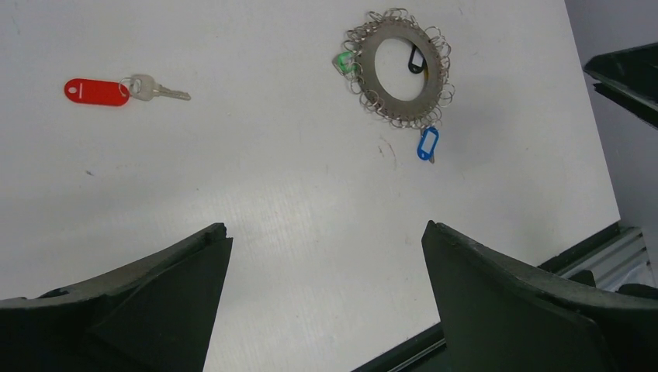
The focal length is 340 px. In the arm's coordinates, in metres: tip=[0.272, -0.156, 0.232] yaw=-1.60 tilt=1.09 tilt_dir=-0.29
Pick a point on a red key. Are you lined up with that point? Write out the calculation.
Red key: at (95, 92)
Spot straight below the gripper: (239, 237)
Error right in the image ~ -0.135 m
Error up in the image ~ 0.125 m
Image right, in the arm's axes = (cos(yaw), sin(yaw)) = (cos(-1.60), sin(-1.60)) = (-0.029, -1.000)
Image up, in the arm's axes = (-sin(yaw), cos(yaw)) = (1.000, -0.029)
Move = error right * image right + error up * image up = -0.135 * (-0.029, -1.000) + 0.125 * (1.000, -0.029) = (0.129, 0.131) m
Goal = tip + move = (0.272, -0.156) + (0.129, 0.131) = (0.401, -0.025) m
Distance to move = sqrt(0.129**2 + 0.131**2) = 0.184 m
Lined up (within 0.02 m)? 0.184 >= 0.02, so no
